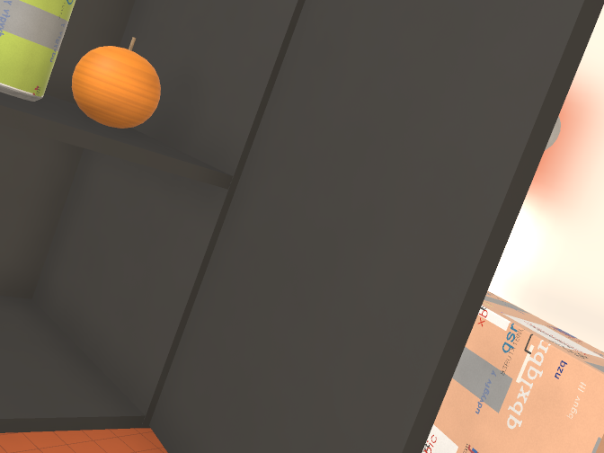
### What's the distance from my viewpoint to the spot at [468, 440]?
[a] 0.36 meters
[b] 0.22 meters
[a]

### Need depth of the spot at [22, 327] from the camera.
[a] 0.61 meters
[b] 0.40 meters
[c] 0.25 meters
[a]

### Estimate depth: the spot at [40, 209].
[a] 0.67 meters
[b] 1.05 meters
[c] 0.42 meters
[a]

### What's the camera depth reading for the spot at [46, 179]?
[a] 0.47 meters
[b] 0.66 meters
[b]

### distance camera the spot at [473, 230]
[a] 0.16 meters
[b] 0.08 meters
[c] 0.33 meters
[c]

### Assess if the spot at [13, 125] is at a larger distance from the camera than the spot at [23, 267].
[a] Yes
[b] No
[b]

